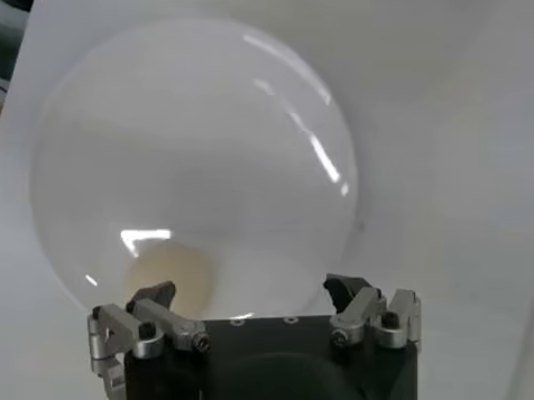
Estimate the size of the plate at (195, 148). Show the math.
Physical span ≈ 31.4 cm
Edge pixels: (33, 155), (356, 179)
Span in the image = √((356 - 33)² + (179 - 155)²) = 324 px
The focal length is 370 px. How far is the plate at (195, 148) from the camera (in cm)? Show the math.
Distance = focal length · physical span / span in the image = 370 · 31.4 / 324 = 35.9 cm
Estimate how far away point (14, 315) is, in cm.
36.4
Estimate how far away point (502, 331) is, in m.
0.401
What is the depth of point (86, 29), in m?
0.364
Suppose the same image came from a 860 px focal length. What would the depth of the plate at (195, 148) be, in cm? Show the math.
Distance = focal length · physical span / span in the image = 860 · 31.4 / 324 = 83.3 cm
